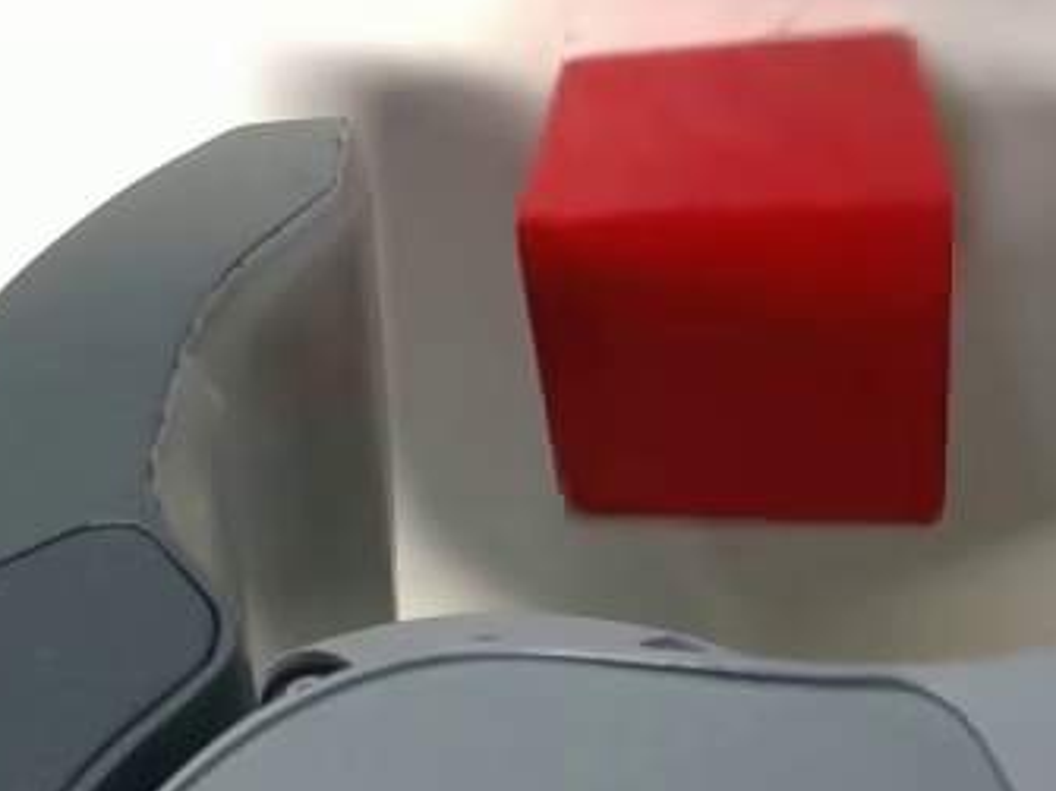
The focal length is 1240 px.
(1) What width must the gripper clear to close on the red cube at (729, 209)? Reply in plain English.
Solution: The red cube at (729, 209) measures 39 millimeters across.
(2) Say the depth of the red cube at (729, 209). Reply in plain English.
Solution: The camera is separated from the red cube at (729, 209) by 114 millimeters.
